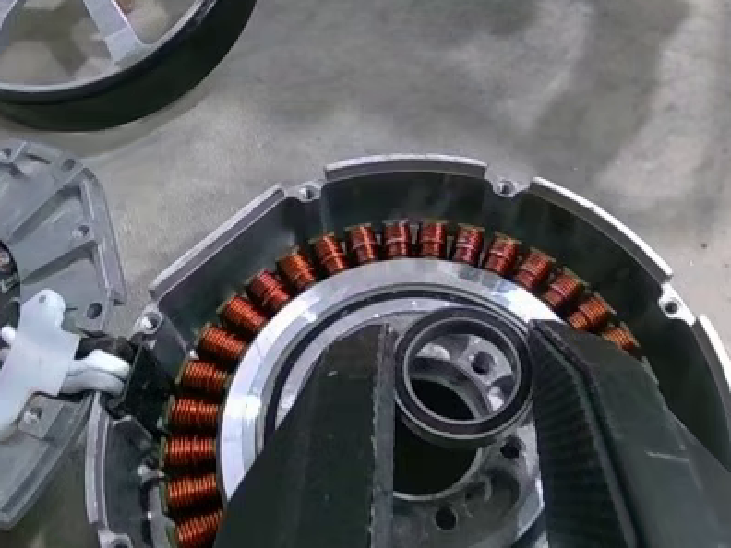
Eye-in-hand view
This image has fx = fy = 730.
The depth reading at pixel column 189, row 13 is 0.16 m.
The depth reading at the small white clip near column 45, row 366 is 0.11 m.
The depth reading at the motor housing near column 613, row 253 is 0.12 m.
